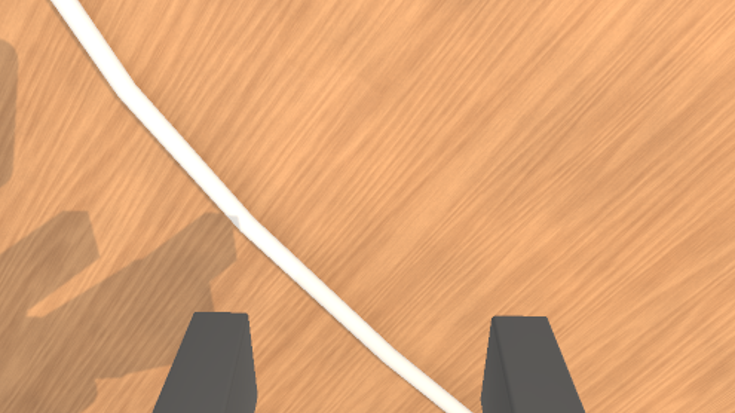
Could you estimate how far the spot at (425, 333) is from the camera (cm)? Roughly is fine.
approx. 25 cm
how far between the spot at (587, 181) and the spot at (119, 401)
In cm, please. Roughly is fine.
approx. 20 cm
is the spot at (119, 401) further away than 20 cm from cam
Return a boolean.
true
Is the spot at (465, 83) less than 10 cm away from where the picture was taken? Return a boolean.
false
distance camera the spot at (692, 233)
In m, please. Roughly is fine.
approx. 0.22 m
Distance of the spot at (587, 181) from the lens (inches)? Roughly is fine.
approx. 9 in
